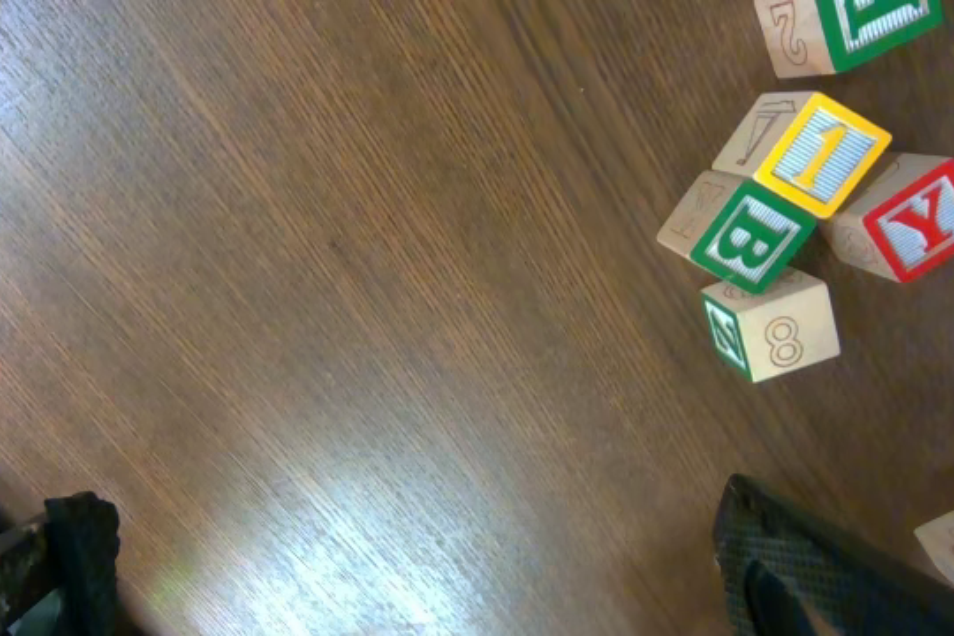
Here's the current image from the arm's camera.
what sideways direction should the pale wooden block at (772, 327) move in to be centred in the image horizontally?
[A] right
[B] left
B
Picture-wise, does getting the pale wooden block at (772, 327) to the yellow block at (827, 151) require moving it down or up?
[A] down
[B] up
B
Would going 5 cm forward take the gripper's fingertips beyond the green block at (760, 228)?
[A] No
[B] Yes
A
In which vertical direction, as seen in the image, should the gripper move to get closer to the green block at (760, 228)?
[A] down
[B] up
B
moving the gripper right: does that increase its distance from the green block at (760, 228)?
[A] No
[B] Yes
A
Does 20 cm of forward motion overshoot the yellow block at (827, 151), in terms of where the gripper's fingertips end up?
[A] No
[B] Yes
B
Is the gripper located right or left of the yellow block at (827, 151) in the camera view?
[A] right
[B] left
B
